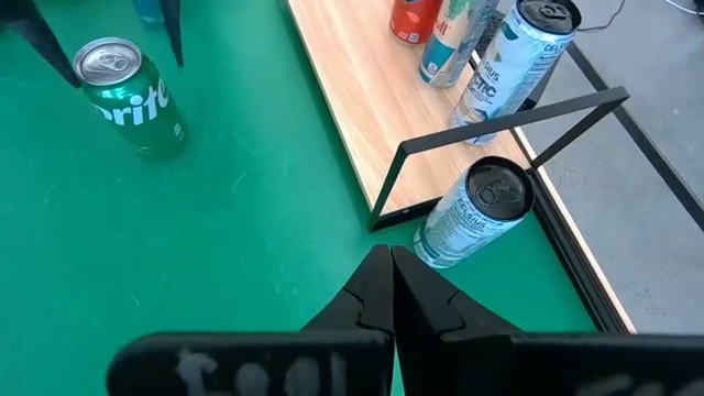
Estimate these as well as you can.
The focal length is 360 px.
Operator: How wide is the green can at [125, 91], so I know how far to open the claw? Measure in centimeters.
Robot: 6.2 cm.
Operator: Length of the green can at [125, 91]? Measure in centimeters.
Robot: 12.8 cm.
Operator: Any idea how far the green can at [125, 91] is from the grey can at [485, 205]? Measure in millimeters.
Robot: 314 mm.
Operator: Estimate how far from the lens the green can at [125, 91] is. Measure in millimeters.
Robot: 307 mm.
